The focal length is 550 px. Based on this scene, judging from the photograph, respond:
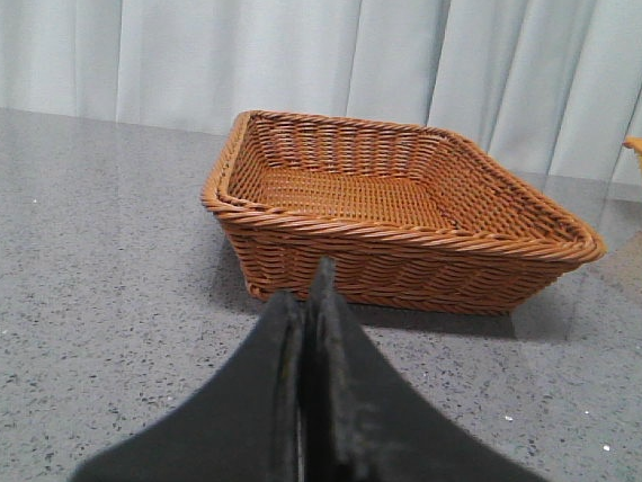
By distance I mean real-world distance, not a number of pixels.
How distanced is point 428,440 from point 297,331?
0.05 metres

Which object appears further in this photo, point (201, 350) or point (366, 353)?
point (201, 350)

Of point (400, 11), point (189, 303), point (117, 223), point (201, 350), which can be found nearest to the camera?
point (201, 350)

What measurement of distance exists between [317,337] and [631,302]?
39.2cm

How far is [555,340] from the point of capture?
1.151ft

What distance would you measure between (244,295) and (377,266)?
3.45 inches

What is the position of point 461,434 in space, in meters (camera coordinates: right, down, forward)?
(0.017, 0.024, 0.070)

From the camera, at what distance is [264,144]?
1.940 feet

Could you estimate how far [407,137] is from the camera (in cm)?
61.1

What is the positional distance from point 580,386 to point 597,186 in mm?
554

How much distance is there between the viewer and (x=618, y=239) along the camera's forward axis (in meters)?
0.56

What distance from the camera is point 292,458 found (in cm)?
7.1

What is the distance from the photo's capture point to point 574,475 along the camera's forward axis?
0.24m

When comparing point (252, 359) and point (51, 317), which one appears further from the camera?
point (51, 317)

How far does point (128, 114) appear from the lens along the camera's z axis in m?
0.76

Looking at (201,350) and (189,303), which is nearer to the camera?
(201,350)

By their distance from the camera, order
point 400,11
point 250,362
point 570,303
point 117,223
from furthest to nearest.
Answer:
point 400,11 > point 117,223 > point 570,303 > point 250,362

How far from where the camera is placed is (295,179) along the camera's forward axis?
57.2cm

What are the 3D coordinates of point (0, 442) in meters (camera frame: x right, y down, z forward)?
(-0.124, 0.078, 0.219)

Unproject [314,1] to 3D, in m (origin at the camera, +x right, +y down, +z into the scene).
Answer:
(-0.008, -0.312, 0.705)

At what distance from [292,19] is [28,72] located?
0.36 m

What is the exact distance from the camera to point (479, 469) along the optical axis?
6.2cm

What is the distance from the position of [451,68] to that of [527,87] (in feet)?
0.38
